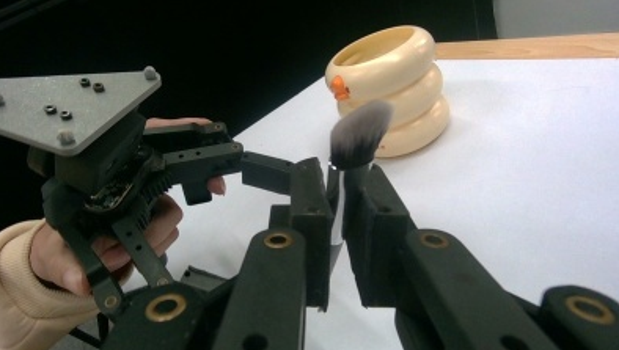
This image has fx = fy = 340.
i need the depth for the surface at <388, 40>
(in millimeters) Around 343 mm
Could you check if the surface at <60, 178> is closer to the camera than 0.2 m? Yes
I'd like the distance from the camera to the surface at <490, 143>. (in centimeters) Around 29.3 cm
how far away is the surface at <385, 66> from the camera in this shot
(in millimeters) Around 280 mm
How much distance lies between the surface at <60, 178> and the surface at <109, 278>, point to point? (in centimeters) Around 5.2 cm
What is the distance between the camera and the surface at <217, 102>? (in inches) Around 48.7 in
